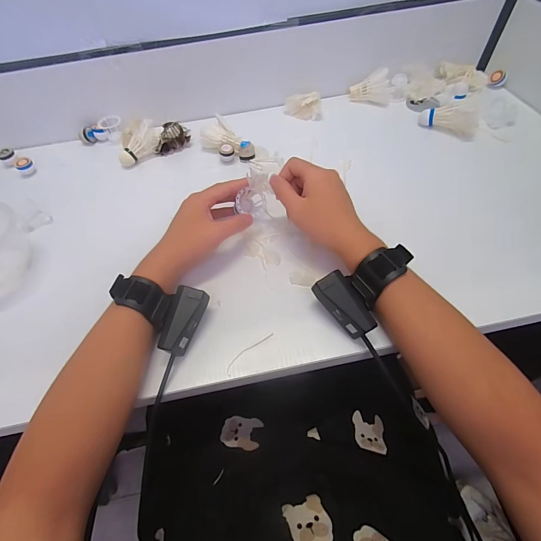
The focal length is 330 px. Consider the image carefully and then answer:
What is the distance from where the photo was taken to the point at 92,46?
18.50 inches

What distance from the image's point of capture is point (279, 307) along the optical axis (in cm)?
38.2

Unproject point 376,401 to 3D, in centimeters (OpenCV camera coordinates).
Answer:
(14.3, 17.7, 45.6)

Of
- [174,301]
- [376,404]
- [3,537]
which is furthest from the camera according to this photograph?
[376,404]

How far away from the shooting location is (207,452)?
43.6 centimetres

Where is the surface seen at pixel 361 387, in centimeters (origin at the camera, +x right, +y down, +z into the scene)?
(12.3, 16.1, 46.1)

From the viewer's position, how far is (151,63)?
1.745 ft

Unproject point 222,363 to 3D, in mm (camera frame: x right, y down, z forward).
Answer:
(-51, 98, 346)

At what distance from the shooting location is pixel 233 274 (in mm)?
409

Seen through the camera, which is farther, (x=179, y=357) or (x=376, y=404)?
(x=376, y=404)

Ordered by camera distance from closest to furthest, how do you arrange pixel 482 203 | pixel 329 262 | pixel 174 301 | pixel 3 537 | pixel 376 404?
pixel 3 537 → pixel 174 301 → pixel 329 262 → pixel 376 404 → pixel 482 203

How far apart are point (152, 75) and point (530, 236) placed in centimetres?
70.6

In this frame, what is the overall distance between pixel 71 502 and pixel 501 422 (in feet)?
1.11

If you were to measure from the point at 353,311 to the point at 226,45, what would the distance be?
507 mm

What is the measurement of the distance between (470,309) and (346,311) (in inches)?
17.28

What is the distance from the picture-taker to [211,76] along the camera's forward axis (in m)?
0.57

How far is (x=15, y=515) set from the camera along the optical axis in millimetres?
231

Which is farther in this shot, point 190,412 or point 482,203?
point 482,203

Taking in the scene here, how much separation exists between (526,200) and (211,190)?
521 mm

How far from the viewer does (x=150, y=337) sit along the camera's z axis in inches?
13.22

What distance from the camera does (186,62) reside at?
0.55 meters

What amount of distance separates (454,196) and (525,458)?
1.527 ft

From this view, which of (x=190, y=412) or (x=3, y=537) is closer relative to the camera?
(x=3, y=537)
